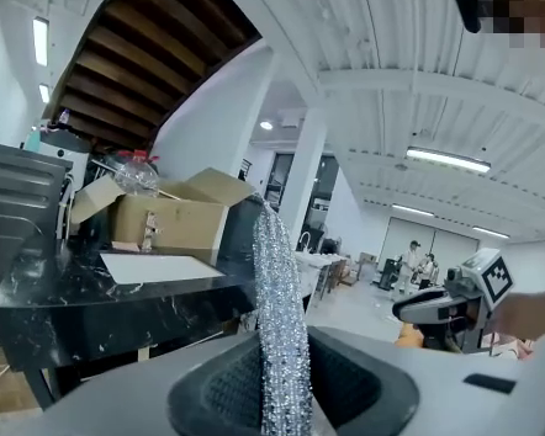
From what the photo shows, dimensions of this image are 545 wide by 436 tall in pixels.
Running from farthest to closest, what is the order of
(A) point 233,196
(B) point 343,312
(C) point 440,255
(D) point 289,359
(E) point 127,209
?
(C) point 440,255
(B) point 343,312
(A) point 233,196
(E) point 127,209
(D) point 289,359

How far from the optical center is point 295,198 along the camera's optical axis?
2.066 m

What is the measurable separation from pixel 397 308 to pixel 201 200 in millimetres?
1281

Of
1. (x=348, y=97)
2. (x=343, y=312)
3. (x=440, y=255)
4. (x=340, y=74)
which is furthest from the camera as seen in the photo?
(x=440, y=255)

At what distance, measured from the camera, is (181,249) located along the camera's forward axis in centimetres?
94.7

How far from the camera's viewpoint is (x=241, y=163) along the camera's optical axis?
4.959 ft

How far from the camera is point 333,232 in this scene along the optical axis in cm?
436.3

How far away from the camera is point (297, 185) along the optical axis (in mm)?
2082

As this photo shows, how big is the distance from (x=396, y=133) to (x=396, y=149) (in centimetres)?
45.3

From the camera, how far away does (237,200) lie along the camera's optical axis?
1.188 meters

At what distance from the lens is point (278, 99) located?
2677 millimetres

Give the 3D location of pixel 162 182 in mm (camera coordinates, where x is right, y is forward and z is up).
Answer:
(-822, 1283, 270)

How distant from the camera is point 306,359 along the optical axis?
0.241 ft

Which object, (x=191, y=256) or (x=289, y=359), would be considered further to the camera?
(x=191, y=256)

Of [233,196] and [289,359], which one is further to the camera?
[233,196]

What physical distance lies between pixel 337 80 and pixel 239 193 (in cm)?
169.5

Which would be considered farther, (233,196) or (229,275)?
(233,196)

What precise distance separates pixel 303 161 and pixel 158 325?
80.71 inches

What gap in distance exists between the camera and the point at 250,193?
123.1cm

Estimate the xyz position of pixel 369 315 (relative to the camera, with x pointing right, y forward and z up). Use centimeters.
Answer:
(165.5, 268.6, -167.7)

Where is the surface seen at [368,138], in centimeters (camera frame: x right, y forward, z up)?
(159.0, 280.2, 137.2)

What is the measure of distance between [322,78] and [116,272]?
2.441 m

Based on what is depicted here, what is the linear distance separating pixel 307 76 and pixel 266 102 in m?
1.287
